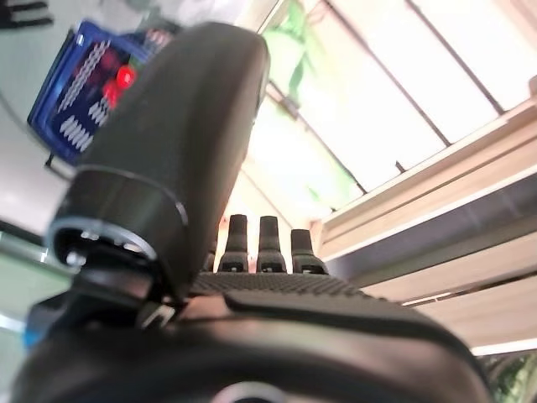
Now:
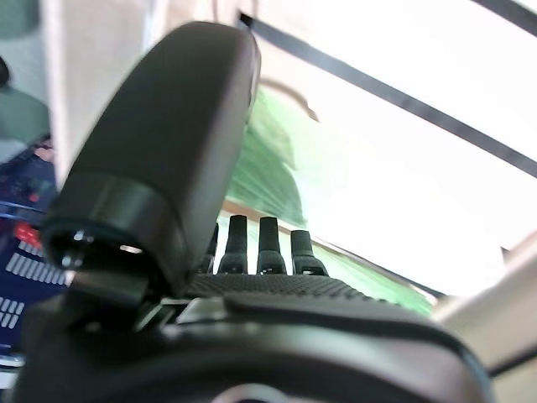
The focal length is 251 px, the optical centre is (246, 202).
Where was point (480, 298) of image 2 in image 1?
[386, 193]
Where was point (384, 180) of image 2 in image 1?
[363, 109]
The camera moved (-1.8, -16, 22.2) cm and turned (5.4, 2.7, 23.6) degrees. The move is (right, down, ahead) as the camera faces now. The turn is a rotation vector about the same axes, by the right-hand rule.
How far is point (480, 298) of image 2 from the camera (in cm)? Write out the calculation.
Same point in image 1: (386, 193)
Lens distortion: small
Without the rotation = (386, 193) rotated by (-5.4, -2.7, -23.6) degrees = (360, 165)
Disparity in y = 165 − 298 = -133 px
Pixels from centre = 165 − 202 = -37 px
Depth = (focal length × move down − pixels from centre × move ahead) / disparity = (251 × (-16) − (-37) × 22.2) / (-133) = (-4016 − (-821.4)) / (-133) = -3194.6 / (-133) = 24.0 cm
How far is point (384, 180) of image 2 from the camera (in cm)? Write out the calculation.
Same point in image 1: (363, 109)
Lens distortion: small
Without the rotation = (363, 109) rotated by (-5.4, -2.7, -23.6) degrees = (306, 102)
Disparity in x = 306 − 384 = -78 px
Pixels from centre = 306 − 246 = 60 px
Depth = (focal length × move right − pixels from centre × move ahead) / disparity = (251 × (-1.8) − 60 × 22.2) / (-78) = (-451.8 − 1332) / (-78) = -1783.8 / (-78) = 22.9 cm
